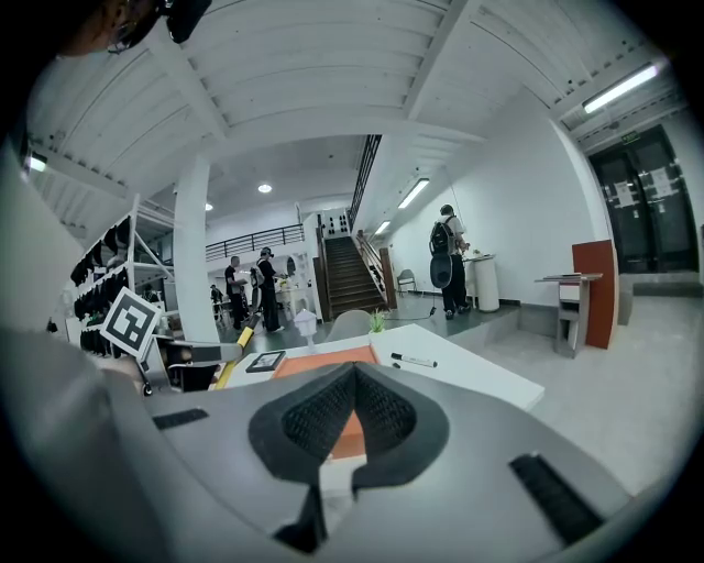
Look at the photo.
the spot at pixel (264, 180) camera depth (metres)	5.92
proximity winner the spot at pixel (483, 163) vs the spot at pixel (223, 216)	spot at pixel (483, 163)
distance between the spot at pixel (505, 225) and the spot at pixel (376, 176) (metres)	2.39
the spot at pixel (206, 289) camera depth (metres)	1.34
the spot at pixel (376, 176) distance from viewpoint (metres)	2.92
front-most of the spot at pixel (256, 196), the spot at pixel (505, 225)	spot at pixel (505, 225)
